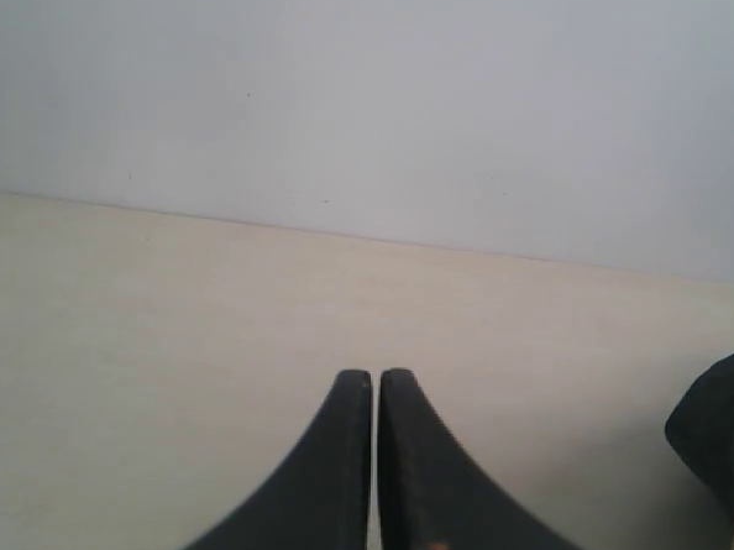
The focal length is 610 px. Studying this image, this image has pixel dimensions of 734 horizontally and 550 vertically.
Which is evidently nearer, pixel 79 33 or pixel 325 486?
pixel 325 486

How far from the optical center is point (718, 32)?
1.856 feet

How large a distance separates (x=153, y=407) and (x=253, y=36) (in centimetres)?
38.0

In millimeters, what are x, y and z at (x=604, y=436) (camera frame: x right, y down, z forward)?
(193, 131, 503)

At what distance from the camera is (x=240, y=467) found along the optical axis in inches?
17.66

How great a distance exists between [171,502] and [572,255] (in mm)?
514

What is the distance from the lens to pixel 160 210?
0.764 m

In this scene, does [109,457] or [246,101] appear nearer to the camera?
[109,457]

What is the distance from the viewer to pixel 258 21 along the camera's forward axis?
0.616 m

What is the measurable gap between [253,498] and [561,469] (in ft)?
1.460

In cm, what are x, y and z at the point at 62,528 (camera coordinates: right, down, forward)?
(-19.2, 15.9, 39.8)

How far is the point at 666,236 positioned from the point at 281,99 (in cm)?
46.1

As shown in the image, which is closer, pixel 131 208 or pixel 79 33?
pixel 79 33

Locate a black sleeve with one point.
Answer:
(727, 435)

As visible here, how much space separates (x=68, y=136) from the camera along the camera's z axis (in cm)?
72.2

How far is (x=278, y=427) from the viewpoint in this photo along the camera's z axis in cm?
48.3

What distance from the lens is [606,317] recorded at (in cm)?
64.7

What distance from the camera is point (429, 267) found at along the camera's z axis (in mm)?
704
